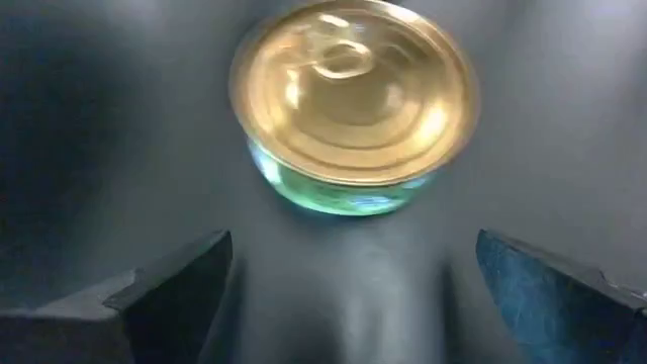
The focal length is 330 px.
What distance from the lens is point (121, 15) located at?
0.163 metres

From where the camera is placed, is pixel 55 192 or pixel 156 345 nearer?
pixel 156 345

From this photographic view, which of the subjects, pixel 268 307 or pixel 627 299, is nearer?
pixel 627 299

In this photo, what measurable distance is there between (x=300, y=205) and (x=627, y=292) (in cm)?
9.4

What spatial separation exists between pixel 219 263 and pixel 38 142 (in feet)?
0.337

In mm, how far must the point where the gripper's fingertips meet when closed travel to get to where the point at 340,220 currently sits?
18

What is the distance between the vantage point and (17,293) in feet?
0.362

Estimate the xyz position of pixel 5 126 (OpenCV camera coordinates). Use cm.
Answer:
(-13.4, -2.4, 13.5)

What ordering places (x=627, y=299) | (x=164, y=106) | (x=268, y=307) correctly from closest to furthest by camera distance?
(x=627, y=299), (x=268, y=307), (x=164, y=106)

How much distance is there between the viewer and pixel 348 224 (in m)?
0.126

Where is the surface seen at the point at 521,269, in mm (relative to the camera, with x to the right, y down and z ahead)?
(51, 22, 85)

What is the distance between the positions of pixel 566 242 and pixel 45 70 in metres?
0.235

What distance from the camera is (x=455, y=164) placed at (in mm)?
139

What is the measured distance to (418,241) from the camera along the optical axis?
0.409 feet

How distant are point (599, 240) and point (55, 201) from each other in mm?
213

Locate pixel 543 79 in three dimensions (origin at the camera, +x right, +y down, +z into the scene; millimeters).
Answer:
(107, -52, 160)

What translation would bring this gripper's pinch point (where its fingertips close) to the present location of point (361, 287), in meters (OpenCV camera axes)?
(0.002, 0.018, 0.007)

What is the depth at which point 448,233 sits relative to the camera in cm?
12.7

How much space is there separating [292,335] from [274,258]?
0.027 m

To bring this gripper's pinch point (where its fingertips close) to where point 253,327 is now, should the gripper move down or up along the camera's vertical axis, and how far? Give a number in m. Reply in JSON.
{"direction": "down", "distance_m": 0.029}

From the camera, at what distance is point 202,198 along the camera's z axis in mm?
127

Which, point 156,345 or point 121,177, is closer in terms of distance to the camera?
point 156,345

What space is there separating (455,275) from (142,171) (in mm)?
128

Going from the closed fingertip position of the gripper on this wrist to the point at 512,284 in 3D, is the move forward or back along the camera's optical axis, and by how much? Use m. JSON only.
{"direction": "back", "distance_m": 0.020}

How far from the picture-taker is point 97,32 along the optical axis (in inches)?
6.22

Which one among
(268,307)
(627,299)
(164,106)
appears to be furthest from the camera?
(164,106)

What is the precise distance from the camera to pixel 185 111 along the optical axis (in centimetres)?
14.2
